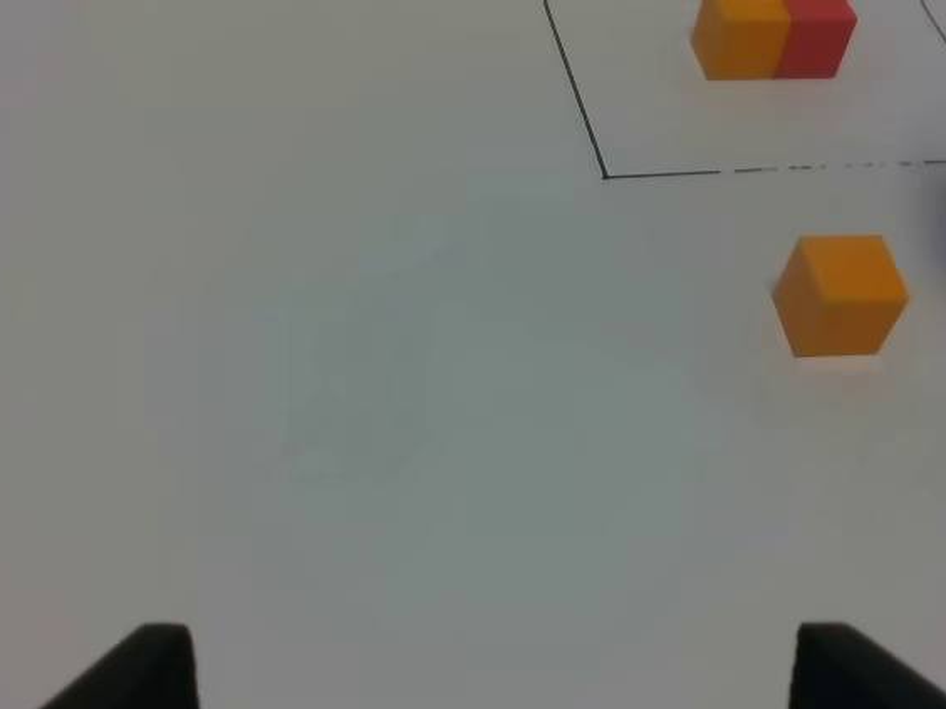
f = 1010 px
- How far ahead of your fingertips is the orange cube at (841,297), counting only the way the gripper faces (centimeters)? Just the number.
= 33.5
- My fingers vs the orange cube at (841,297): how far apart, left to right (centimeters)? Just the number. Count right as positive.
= 16.1
